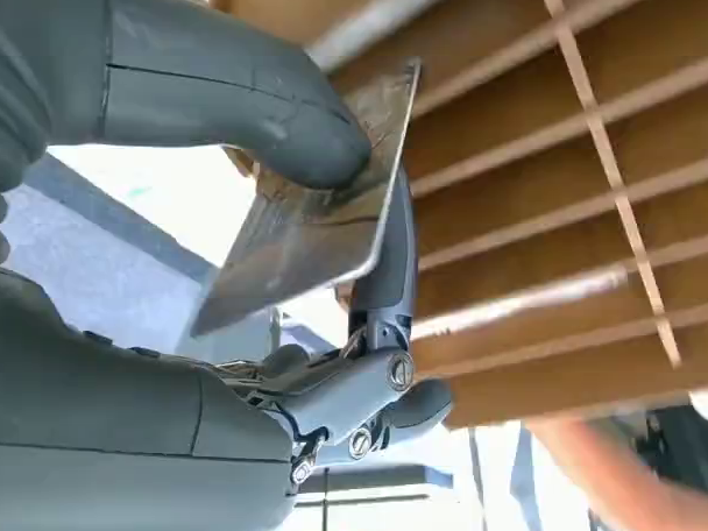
Find out if point (592,403) is farther than 39 centimetres from the camera
(yes/no) No
Check if point (543,504) is closer to camera than point (642,510). (yes/no) No
Point (530,461) or point (494,261): which one is nearer the camera? Point (494,261)
